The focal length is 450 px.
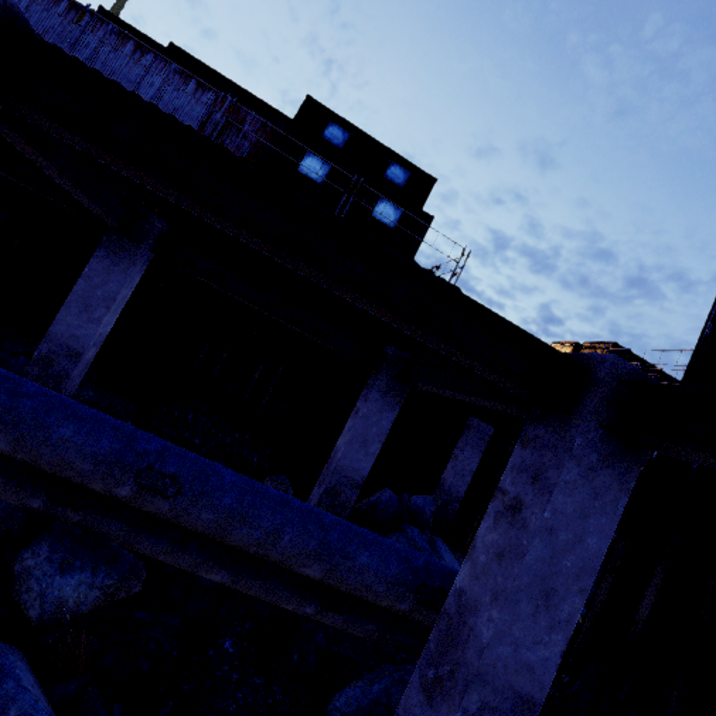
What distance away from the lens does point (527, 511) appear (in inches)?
132

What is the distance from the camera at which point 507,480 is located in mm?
3721

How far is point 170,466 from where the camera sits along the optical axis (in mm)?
4551

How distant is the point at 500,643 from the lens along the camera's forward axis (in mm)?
3157

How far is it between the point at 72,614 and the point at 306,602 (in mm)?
2481

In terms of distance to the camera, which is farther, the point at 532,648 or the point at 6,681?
the point at 6,681

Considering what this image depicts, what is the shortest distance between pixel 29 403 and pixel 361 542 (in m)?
3.61

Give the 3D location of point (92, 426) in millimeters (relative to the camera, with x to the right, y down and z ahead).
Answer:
(-2566, 656, 4400)

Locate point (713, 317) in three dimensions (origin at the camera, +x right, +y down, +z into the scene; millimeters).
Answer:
(4353, -503, 5537)

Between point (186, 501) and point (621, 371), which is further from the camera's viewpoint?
point (186, 501)

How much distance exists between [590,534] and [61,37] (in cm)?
1767

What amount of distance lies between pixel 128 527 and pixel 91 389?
247 inches

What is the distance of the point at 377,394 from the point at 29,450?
5.17 metres

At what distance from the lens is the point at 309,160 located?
14.7 m

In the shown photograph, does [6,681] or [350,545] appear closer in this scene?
[6,681]

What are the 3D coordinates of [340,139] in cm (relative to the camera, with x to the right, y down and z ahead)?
(-69, -861, 1746)

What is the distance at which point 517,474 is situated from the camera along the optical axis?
3.65m

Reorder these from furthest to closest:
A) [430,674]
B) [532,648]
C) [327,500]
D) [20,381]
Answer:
[327,500] → [20,381] → [430,674] → [532,648]

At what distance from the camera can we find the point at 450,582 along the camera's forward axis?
5.37 metres

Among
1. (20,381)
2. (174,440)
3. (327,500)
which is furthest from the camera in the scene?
(174,440)

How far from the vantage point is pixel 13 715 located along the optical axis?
342cm

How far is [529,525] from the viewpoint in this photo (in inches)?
129

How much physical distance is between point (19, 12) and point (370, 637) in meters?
6.69
